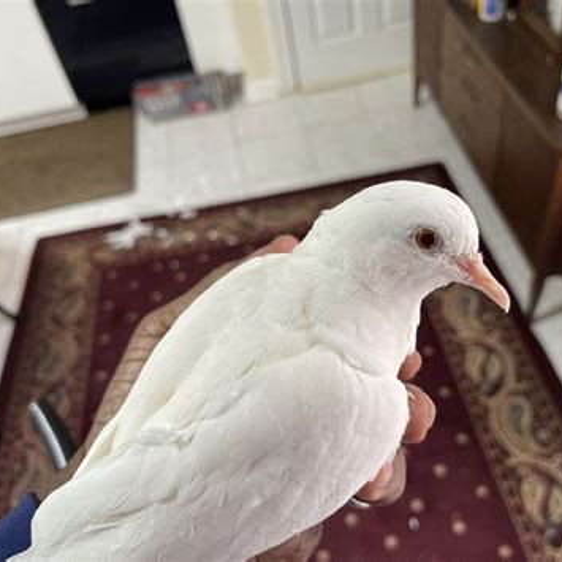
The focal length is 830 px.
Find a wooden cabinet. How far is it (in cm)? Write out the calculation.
Pixel: (469, 98)
Opposite edges: (448, 19), (491, 182)
Size in pixels = √((491 - 448)² + (182 - 19)²) = 169 px
Real size ≈ 42.6 cm
Distance = focal length × real size / size in pixels = 830 × 42.6 / 169 = 209.2 cm
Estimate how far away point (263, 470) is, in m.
1.033
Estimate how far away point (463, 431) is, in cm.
181.8
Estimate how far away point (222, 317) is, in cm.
112.4
